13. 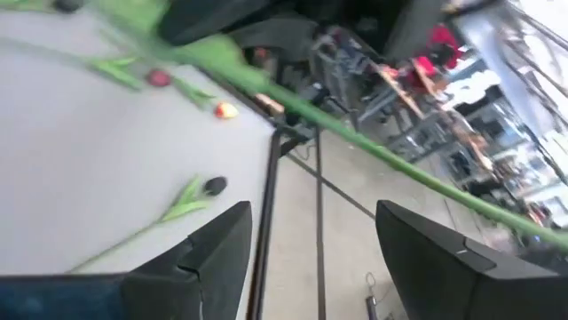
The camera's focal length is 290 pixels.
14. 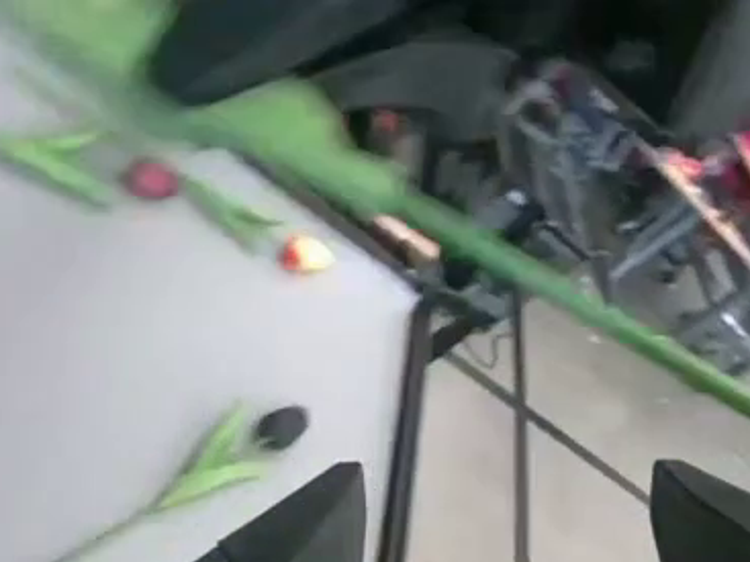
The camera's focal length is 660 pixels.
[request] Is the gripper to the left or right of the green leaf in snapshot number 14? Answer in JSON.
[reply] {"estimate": "right"}
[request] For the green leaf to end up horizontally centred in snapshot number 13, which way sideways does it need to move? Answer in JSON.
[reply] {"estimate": "right"}
